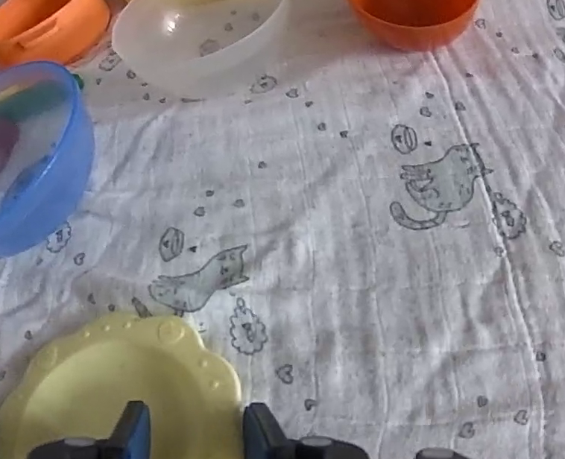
How much more distant than pixel <166, 294> is pixel <5, 150> (inches)? Digits only.

2.8

camera to pixel <313, 361> distance pls
[inches] Digits only.

6.9

Pixel <512, 270> and pixel <440, 113>: which is further from the camera?

pixel <440, 113>

I'd like the distance from the camera to pixel <291, 130>. [inches] Digits only.

9.5

